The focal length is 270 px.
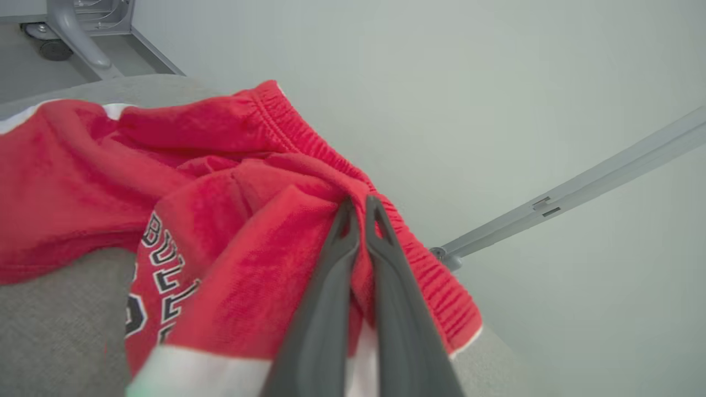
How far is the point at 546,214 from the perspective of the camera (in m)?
0.56

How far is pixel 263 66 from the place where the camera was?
604 mm

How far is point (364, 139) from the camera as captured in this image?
0.61m

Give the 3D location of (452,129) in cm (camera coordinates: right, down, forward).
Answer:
(19.9, -11.9, 53.4)

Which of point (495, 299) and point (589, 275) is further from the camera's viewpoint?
point (495, 299)

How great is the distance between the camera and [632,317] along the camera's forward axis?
604 mm

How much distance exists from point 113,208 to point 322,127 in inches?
19.28

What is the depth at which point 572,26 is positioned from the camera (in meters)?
0.40

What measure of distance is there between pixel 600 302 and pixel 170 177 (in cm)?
88.2

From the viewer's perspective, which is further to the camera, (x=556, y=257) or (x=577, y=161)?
(x=556, y=257)

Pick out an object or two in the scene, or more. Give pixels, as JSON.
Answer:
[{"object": "red garment", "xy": [220, 231]}]

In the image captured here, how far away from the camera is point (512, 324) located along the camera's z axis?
741 mm

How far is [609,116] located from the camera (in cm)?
43.6

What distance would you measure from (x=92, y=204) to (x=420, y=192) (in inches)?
22.15

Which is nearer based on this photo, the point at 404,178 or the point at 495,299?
the point at 404,178

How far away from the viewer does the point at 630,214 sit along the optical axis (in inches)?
19.90

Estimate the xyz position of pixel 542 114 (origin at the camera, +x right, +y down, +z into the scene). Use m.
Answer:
(0.337, -0.132, 0.469)

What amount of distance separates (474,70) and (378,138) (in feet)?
0.73
